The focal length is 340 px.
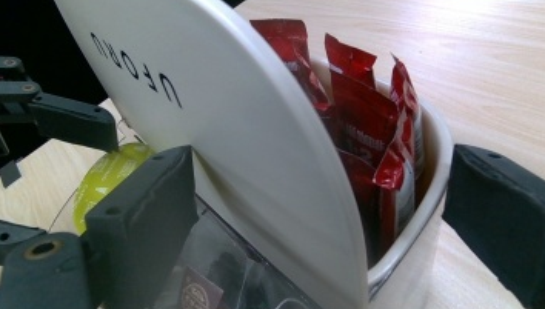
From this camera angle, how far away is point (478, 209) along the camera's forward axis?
0.079m

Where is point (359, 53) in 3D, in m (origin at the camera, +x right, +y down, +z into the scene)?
(0.030, -0.035, 0.113)

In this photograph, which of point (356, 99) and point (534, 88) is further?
point (534, 88)

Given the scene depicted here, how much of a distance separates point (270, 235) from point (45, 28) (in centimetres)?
76.6

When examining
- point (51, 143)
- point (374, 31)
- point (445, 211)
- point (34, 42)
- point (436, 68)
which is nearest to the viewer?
point (445, 211)

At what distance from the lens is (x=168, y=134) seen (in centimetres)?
10.2

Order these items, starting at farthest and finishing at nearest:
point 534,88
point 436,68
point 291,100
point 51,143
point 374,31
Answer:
1. point 51,143
2. point 374,31
3. point 436,68
4. point 534,88
5. point 291,100

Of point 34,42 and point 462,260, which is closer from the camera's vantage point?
point 462,260

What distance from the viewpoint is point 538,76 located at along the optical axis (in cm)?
27.4

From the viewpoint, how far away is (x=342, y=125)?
12.1 centimetres

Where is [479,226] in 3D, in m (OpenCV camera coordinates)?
(0.051, 0.018, 0.079)

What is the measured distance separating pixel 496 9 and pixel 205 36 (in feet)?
1.336

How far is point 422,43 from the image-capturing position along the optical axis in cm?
34.6

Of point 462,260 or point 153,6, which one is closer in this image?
point 153,6

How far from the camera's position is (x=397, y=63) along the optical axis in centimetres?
10.9

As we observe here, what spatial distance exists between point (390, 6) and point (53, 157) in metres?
0.463

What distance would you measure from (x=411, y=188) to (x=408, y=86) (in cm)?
3.2

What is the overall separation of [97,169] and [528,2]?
1.420 ft

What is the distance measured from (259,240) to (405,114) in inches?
2.39

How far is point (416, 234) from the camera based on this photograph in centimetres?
9.3

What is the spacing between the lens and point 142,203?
0.070 m

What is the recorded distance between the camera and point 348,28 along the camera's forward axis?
40.7 cm

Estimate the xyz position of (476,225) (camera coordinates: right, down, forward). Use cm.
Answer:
(5.1, 1.8, 8.0)
